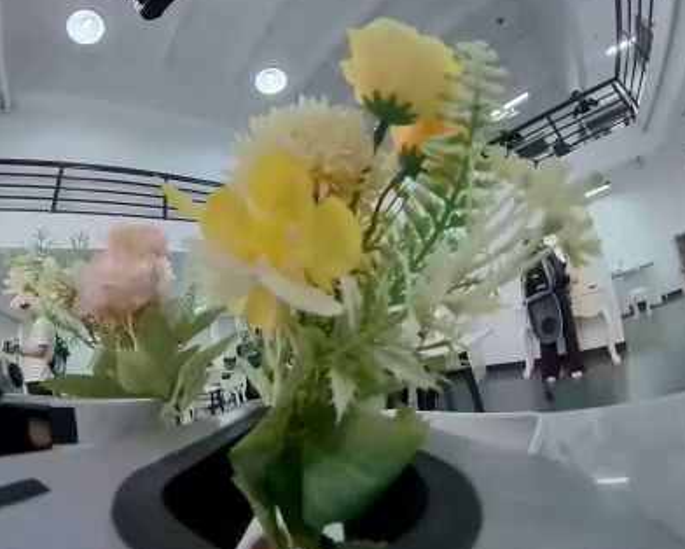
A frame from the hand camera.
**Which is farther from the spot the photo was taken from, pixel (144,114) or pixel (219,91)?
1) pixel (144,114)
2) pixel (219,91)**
2

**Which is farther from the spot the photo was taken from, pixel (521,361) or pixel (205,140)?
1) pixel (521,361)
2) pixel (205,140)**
2

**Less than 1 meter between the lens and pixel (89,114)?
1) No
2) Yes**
1

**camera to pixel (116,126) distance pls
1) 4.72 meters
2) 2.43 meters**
2

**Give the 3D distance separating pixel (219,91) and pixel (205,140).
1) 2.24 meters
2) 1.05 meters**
2

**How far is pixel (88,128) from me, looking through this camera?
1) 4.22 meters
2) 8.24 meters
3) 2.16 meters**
3

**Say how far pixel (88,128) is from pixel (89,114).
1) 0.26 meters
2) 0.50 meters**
1

